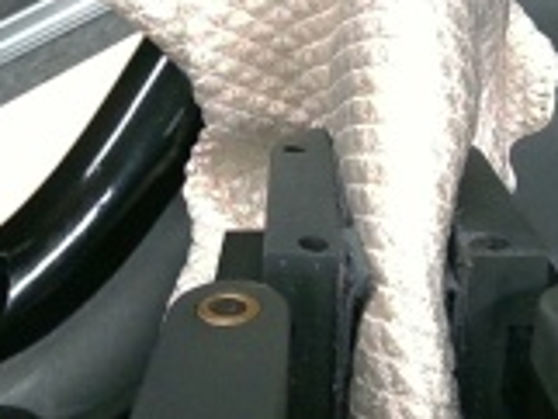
Find the distance between the spot at column 126, row 46 and the camera. In inches, please. Round it.
Somewhere near 15 in.

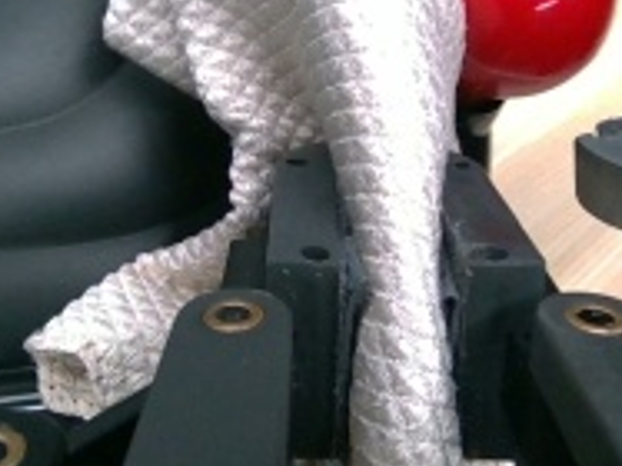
Find the distance between the spot at column 317, row 254 and the camera. In inches, please. Round it.
Somewhere near 3 in.

